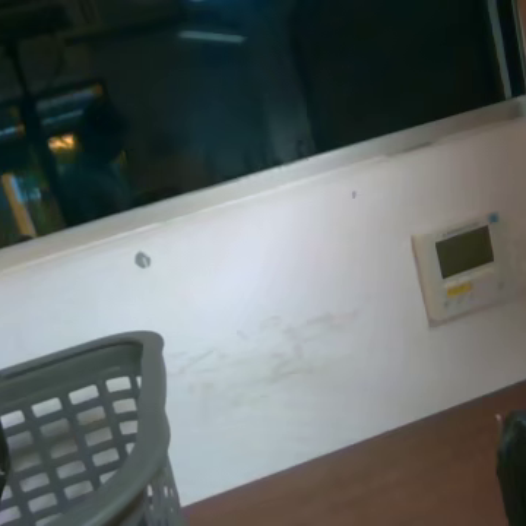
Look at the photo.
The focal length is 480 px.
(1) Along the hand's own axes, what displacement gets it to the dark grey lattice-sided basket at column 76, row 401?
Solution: 0.179 meters left, 0.247 meters down, 0.293 meters forward.
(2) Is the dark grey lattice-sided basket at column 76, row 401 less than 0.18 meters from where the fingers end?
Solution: No.
